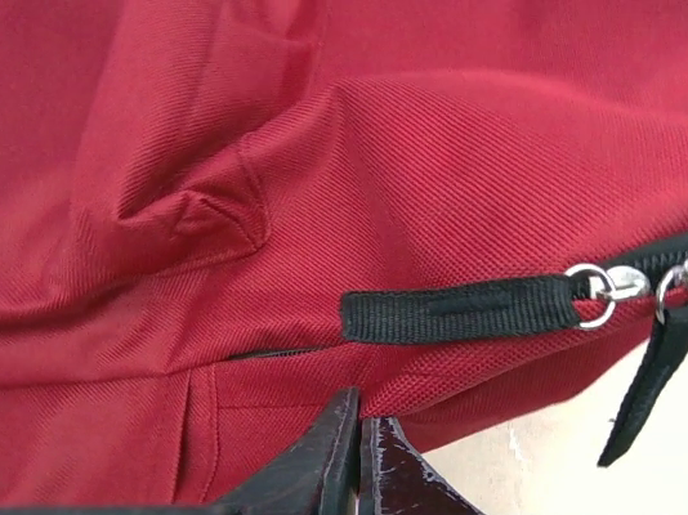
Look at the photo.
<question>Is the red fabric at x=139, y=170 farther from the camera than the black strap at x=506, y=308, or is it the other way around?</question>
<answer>The red fabric.</answer>
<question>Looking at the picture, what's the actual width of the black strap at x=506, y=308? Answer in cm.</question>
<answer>About 1.3 cm.</answer>
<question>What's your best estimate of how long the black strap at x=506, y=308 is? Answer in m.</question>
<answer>About 0.056 m.</answer>
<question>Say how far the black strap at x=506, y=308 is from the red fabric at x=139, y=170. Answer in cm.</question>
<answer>About 11.9 cm.</answer>
